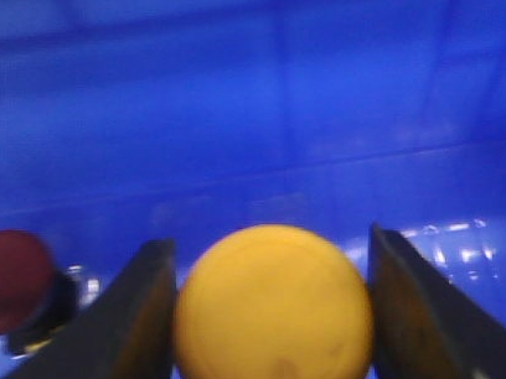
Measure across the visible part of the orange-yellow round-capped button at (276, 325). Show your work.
True size ≈ 3.5 cm
Opposite edges: (174, 325), (372, 325)
Apparent size = 372 - 174 = 198 px
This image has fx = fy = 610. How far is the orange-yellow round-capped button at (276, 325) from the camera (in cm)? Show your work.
Distance = focal length · true size / apparent size = 610 · 3.5 / 198 = 10.8 cm
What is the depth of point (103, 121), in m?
0.26
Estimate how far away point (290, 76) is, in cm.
25.0
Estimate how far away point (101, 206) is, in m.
0.32
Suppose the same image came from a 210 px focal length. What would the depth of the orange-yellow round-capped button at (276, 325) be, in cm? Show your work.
Distance = focal length · true size / apparent size = 210 · 3.5 / 198 = 3.7 cm
